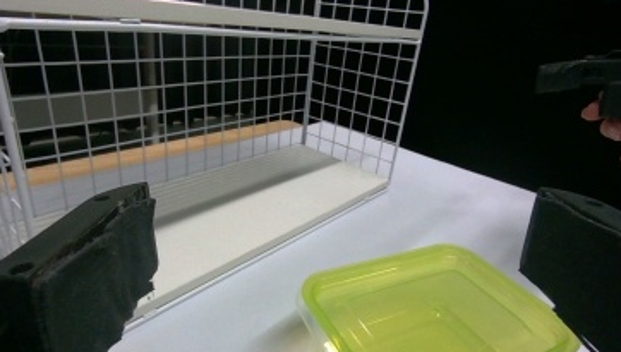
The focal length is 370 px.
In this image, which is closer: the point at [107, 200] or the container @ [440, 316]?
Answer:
The point at [107, 200].
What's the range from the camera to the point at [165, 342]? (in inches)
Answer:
9 in.
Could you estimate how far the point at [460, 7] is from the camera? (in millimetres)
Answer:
659 mm.
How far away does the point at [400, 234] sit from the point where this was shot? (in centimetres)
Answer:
40 cm.
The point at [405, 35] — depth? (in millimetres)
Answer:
400 mm.
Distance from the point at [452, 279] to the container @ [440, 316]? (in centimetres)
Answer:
3 cm.
